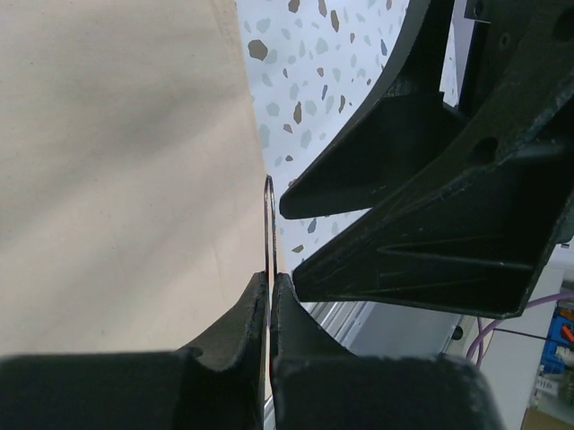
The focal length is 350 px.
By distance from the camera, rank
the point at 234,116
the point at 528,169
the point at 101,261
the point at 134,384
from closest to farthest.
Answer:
the point at 134,384
the point at 528,169
the point at 101,261
the point at 234,116

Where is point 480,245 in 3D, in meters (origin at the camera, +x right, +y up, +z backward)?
(0.065, -0.010, -0.120)

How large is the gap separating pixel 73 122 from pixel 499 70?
20.7 cm

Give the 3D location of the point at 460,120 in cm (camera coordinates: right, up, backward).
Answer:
(7.3, 4.2, -15.1)

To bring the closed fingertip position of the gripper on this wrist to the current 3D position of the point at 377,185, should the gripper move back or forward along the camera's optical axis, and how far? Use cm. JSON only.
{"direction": "forward", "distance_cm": 2.9}

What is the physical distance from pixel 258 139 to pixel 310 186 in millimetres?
137

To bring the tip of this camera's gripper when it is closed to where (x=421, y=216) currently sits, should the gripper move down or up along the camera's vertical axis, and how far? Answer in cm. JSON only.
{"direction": "up", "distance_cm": 2.5}

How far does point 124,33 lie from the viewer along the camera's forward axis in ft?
0.664

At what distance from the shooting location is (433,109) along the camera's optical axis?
0.158 metres

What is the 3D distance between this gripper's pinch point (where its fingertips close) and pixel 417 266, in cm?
5.8

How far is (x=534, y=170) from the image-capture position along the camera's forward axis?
0.342 feet

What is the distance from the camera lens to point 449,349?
88.1 cm

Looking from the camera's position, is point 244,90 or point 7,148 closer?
point 7,148

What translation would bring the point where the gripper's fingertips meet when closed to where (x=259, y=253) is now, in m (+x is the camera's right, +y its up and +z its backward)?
(-0.022, -0.009, -0.174)

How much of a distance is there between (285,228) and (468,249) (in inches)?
9.51

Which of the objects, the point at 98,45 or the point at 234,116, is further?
the point at 234,116

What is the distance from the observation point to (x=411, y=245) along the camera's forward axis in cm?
12.2

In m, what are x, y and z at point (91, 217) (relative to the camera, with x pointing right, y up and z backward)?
(-0.121, 0.000, -0.208)

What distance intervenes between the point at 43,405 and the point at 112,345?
0.236 m

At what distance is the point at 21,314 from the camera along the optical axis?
19.1 centimetres

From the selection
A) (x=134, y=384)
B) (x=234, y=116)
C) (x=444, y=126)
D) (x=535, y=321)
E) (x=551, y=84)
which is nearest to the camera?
(x=134, y=384)

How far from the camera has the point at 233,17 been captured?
0.255 meters

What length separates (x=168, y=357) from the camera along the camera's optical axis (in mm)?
33

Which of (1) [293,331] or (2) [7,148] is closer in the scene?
(1) [293,331]

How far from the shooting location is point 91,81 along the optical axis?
19.5cm

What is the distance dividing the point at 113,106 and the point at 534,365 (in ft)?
8.062

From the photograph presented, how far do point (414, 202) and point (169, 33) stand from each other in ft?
0.651
